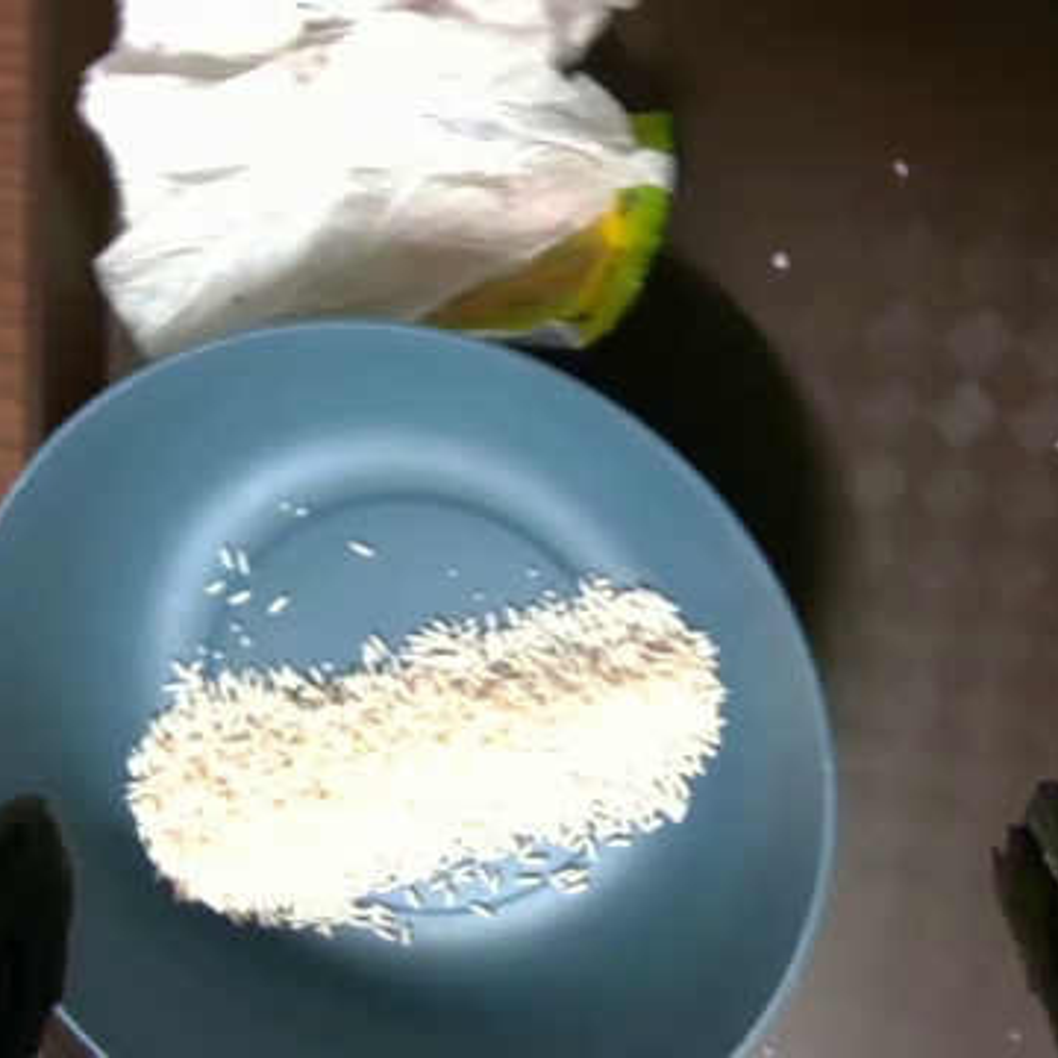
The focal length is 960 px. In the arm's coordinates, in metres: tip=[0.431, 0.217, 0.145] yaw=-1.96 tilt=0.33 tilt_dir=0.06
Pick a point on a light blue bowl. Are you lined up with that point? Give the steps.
Light blue bowl: at (318, 436)
Going straight down, the gripper lands at: (612, 590)
Offset right in the picture: about -0.072 m
Offset up in the picture: about 0.038 m
Picture right, in the arm's axes = (cos(yaw), sin(yaw)) = (cos(-1.96), sin(-1.96)) = (-0.379, -0.925)
Picture up, in the arm's axes = (-sin(yaw), cos(yaw)) = (0.925, -0.379)
Move = offset right * picture right + offset up * picture up = -0.072 * (-0.379, -0.925) + 0.038 * (0.925, -0.379) = (0.062, 0.052) m
Target = tip + move = (0.431, 0.217) + (0.062, 0.052) = (0.493, 0.269) m
Distance to move = sqrt(0.062^2 + 0.052^2) = 0.081 m
Lined up (within 0.02 m)? 0.081 >= 0.02, so no
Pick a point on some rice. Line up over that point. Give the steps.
Rice: at (515, 730)
Going straight down, the gripper lands at: (612, 590)
Offset right in the picture: about -0.024 m
Offset up in the picture: about -0.037 m
Picture right, in the arm's axes = (cos(yaw), sin(yaw)) = (cos(-1.96), sin(-1.96)) = (-0.379, -0.925)
Picture up, in the arm's axes = (-sin(yaw), cos(yaw)) = (0.925, -0.379)
Move = offset right * picture right + offset up * picture up = -0.024 * (-0.379, -0.925) + (-0.037) * (0.925, -0.379) = (-0.025, 0.036) m
Target = tip + move = (0.431, 0.217) + (-0.025, 0.036) = (0.406, 0.253) m
Distance to move = sqrt((-0.025)^2 + 0.036^2) = 0.044 m
Lined up already (within 0.02 m)? 0.044 >= 0.02, so no
